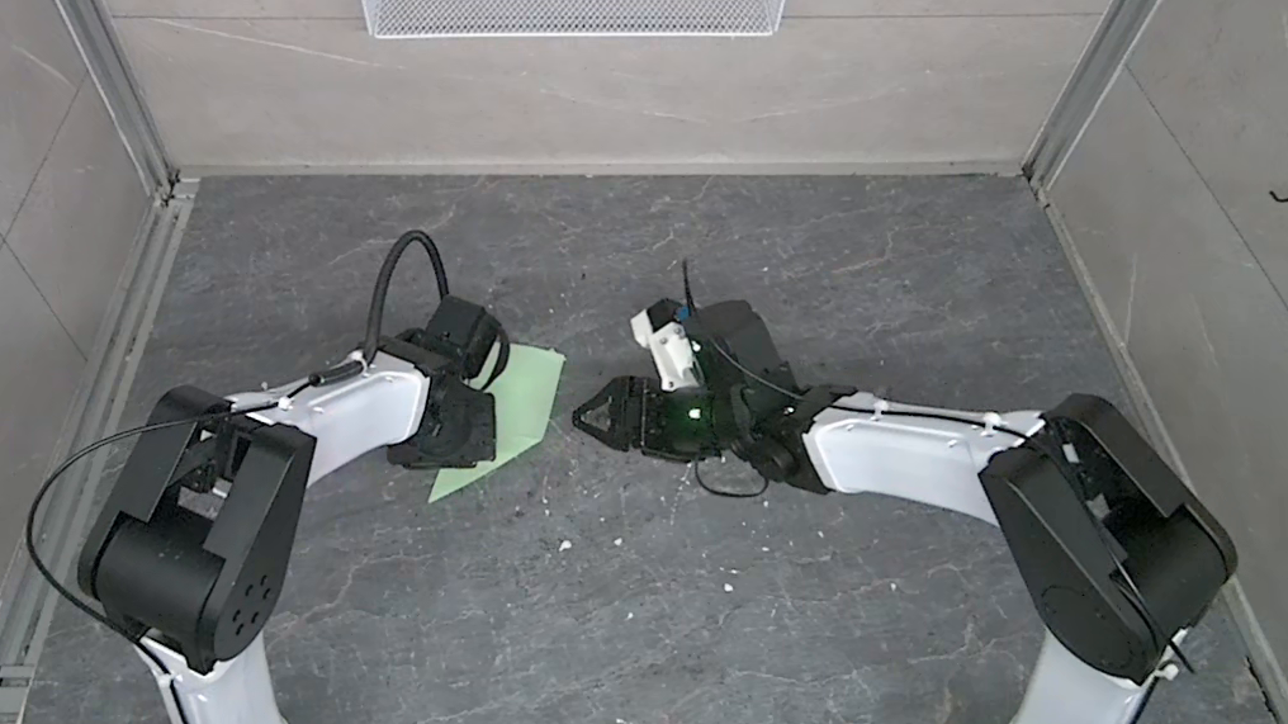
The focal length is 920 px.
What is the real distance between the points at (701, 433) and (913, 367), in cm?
37.5
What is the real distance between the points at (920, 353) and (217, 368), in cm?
80.0
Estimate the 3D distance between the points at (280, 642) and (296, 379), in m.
0.288
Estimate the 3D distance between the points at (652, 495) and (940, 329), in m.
0.408
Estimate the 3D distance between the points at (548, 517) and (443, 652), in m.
0.161
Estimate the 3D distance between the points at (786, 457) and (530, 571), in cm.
31.2
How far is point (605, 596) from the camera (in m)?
0.878
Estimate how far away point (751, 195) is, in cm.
121.4
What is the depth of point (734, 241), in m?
1.164
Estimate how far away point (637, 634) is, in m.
0.853
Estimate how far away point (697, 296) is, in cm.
110.8
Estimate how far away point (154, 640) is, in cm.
52.1
